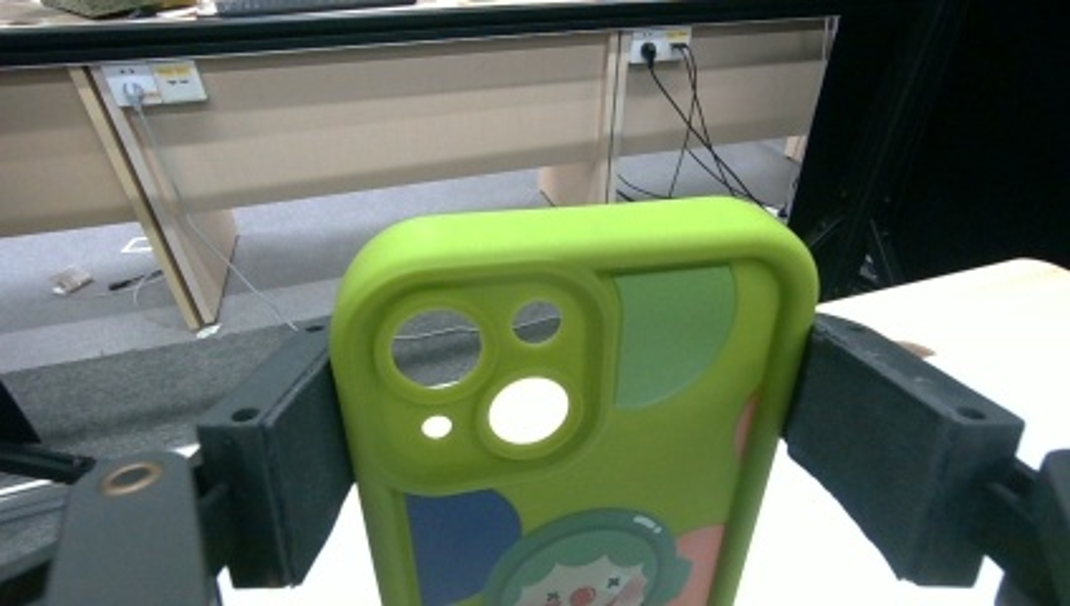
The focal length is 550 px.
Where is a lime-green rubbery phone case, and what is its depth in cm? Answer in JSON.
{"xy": [574, 417], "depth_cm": 8.9}
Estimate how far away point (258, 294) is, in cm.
169.3
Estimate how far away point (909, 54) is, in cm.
111.2
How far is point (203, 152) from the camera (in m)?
1.325
